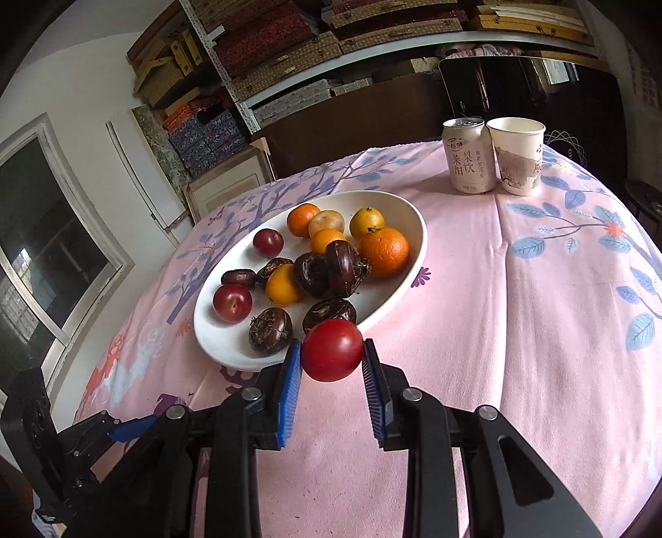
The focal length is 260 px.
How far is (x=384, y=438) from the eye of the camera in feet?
0.222

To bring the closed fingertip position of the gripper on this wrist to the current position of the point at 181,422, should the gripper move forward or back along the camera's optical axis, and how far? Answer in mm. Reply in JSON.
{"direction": "back", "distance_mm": 68}

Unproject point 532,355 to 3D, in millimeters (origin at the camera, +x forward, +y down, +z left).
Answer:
(124, 48, -130)

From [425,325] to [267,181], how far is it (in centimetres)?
118.5

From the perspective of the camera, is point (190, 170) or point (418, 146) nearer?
point (418, 146)

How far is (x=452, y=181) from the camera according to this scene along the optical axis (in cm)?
29.5

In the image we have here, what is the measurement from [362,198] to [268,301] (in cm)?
17.1

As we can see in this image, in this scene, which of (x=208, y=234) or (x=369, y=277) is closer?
(x=369, y=277)

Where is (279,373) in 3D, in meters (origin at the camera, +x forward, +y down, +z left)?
(0.095, 0.036, 0.021)

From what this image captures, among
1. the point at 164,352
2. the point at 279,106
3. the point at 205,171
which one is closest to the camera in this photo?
the point at 164,352

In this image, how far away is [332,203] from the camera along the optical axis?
337 mm

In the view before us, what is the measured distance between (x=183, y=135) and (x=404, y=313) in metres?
1.688

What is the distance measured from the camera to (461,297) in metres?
0.184

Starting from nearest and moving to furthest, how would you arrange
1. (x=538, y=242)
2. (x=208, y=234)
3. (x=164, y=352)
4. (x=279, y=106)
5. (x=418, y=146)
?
1. (x=538, y=242)
2. (x=164, y=352)
3. (x=418, y=146)
4. (x=208, y=234)
5. (x=279, y=106)

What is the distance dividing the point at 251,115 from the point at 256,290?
118.1 cm

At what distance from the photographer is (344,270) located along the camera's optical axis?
18.8cm

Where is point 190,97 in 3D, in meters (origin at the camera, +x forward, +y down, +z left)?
(1.066, -1.129, 0.871)

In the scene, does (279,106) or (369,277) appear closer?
(369,277)

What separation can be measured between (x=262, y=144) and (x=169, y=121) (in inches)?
31.42

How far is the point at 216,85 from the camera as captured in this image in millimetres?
1211

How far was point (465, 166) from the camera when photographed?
0.827ft

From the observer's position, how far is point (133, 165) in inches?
40.00

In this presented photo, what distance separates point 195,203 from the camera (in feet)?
4.409

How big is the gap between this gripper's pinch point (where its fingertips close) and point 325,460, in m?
0.079

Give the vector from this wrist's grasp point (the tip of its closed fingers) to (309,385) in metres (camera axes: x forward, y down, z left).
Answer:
(0.054, 0.042, 0.019)

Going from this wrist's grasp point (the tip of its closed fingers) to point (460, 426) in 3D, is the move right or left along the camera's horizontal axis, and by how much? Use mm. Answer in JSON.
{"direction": "right", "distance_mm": 42}

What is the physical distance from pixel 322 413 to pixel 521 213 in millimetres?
273
